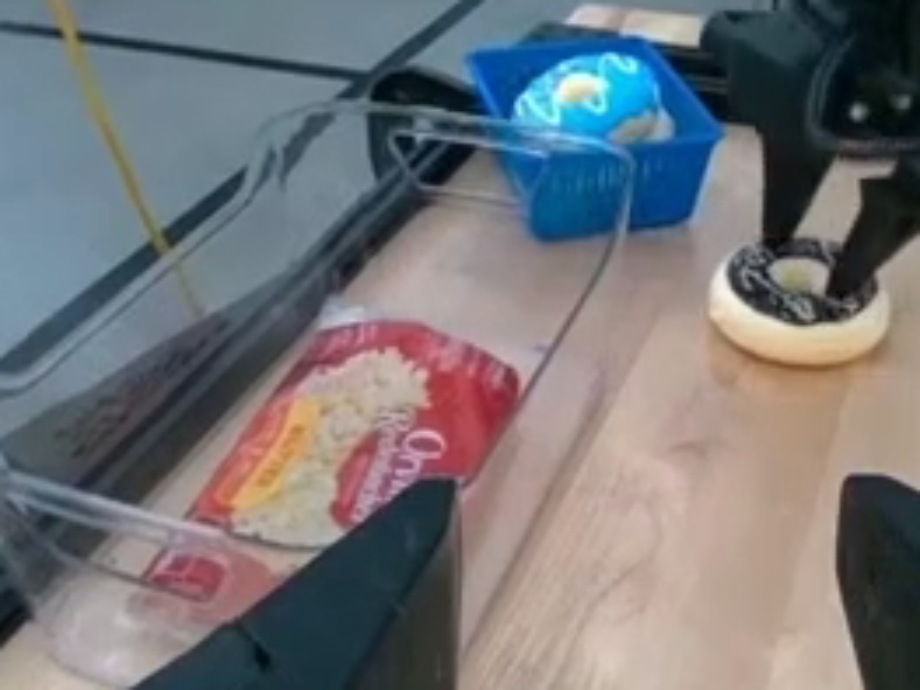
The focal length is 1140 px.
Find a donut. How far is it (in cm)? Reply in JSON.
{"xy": [778, 316], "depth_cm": 51.2}
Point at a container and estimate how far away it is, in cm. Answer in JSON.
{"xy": [365, 222], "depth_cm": 59.5}
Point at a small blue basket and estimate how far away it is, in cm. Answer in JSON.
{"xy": [568, 201], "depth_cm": 59.2}
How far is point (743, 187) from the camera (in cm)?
65.0
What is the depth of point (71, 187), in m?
2.42
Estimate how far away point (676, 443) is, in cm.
47.1
